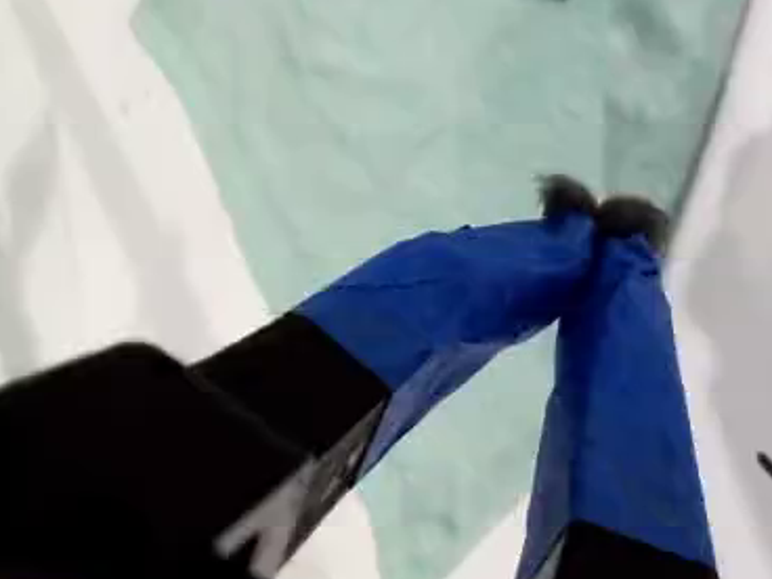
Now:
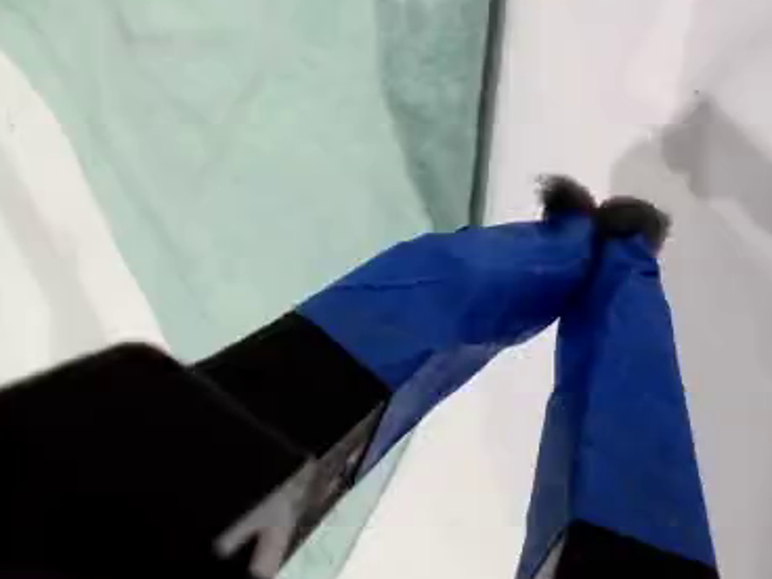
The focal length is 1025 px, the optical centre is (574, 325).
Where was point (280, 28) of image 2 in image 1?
[474, 97]
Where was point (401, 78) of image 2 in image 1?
[607, 172]
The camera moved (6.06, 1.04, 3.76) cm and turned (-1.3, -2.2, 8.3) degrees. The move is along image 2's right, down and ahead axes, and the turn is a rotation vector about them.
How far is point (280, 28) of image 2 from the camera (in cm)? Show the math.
In image 1: (474, 97)
Lens distortion: small
Without the rotation = (474, 97) rotated by (1.3, 2.2, -8.3) degrees = (480, 87)
Parallax in x = 480 - 280 = 200 px
Pixels from centre = 480 - 574 = -94 px
Depth = (focal length * move right - pixels from centre * move ahead) / parallax = (1025 * 6.06 - (-94) * 3.76) / 200 = (6211.5 - (-353.44)) / 200 = 6564.94 / 200 = 32.8 cm
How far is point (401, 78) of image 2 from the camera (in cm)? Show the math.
In image 1: (607, 172)
Lens distortion: small
Without the rotation = (607, 172) rotated by (1.3, 2.2, -8.3) degrees = (622, 142)
Parallax in x = 622 - 401 = 221 px
Pixels from centre = 622 - 574 = 48 px
Depth = (focal length * move right - pixels from centre * move ahead) / parallax = (1025 * 6.06 - 48 * 3.76) / 221 = (6211.5 - 180.48) / 221 = 6031.02 / 221 = 27.3 cm
